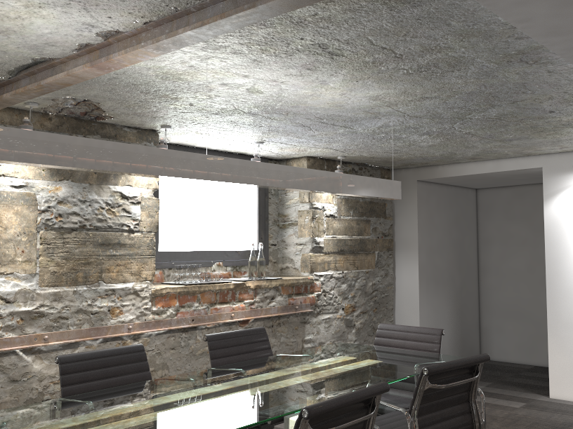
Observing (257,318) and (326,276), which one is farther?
(326,276)

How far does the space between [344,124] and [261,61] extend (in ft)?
4.85

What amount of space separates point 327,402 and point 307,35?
4.41 ft

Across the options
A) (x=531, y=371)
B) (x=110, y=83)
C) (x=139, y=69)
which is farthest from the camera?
(x=531, y=371)

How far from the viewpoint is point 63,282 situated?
382 centimetres

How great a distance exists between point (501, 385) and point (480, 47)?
14.0ft

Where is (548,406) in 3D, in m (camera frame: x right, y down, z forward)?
(2.18, 1.59, 5.10)

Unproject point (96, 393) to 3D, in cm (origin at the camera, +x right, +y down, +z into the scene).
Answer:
(-82, 78, 275)

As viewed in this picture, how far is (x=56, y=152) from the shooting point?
2192mm

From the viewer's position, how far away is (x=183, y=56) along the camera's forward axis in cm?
265

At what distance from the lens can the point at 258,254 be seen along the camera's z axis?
5.15 m

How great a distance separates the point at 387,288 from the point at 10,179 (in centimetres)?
390

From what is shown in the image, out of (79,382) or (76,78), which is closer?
(76,78)

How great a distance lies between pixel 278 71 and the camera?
9.42 feet

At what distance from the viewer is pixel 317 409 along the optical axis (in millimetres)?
1982

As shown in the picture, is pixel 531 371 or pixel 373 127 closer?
pixel 373 127

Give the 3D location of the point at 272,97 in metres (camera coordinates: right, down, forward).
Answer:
(-0.08, -0.64, 3.38)

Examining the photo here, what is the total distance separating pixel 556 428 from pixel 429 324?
2042 millimetres

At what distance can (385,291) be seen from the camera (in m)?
6.33

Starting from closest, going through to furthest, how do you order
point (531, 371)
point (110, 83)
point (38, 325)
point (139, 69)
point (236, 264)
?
point (139, 69) < point (110, 83) < point (38, 325) < point (236, 264) < point (531, 371)

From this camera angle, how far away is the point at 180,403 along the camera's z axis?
2556 mm

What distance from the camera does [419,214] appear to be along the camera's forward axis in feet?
20.9

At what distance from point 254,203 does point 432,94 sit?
2560 millimetres
